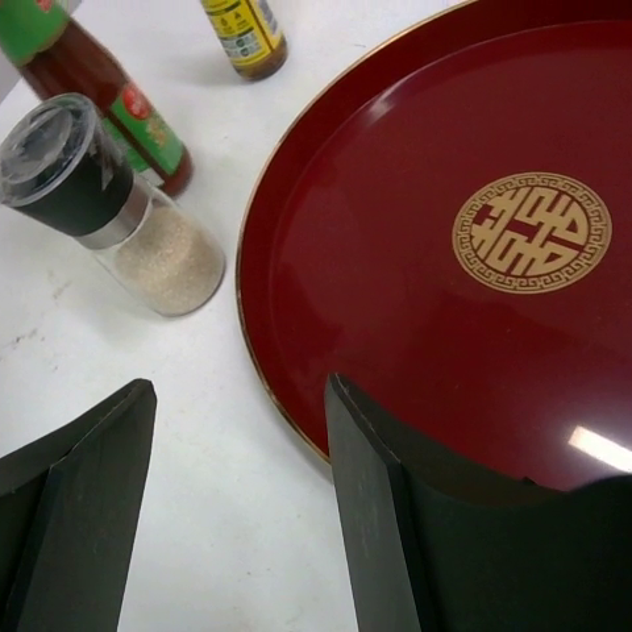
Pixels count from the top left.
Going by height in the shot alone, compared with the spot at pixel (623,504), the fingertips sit higher.
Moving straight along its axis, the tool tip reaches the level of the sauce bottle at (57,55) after 20.4 centimeters.
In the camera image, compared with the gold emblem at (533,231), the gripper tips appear lower.
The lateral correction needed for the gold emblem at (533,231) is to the right.
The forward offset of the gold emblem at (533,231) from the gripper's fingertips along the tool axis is 11.5 centimeters.
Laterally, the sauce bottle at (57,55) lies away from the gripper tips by 10.0 centimeters to the left.
